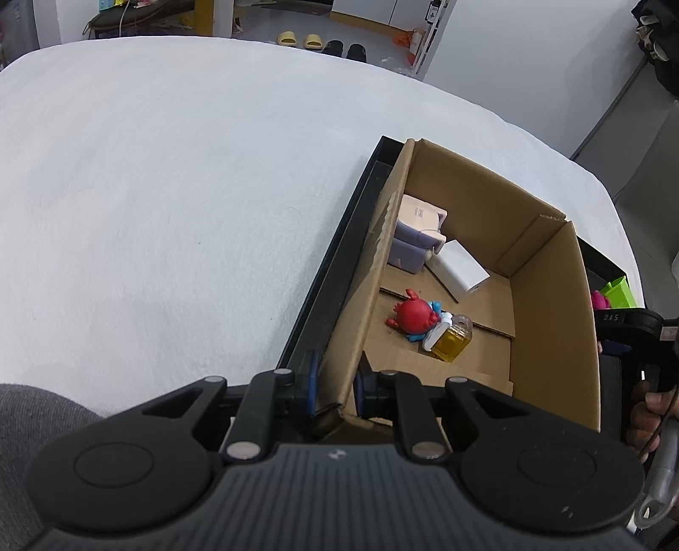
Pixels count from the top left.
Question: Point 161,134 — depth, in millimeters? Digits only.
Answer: 287

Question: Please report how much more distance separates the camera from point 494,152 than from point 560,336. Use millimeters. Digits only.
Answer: 233

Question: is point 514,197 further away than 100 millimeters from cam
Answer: yes

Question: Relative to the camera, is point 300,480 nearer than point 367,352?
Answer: yes

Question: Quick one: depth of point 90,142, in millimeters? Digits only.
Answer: 266

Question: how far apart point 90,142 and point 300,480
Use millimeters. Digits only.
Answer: 415

